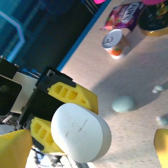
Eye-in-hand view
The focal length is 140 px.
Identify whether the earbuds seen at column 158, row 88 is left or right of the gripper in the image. Easy: right.
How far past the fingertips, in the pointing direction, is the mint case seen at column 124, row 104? The mint case seen at column 124, row 104: 22.1 centimeters.
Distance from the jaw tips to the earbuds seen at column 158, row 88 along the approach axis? About 21.7 centimeters along the axis.
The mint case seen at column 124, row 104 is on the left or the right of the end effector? The answer is right.
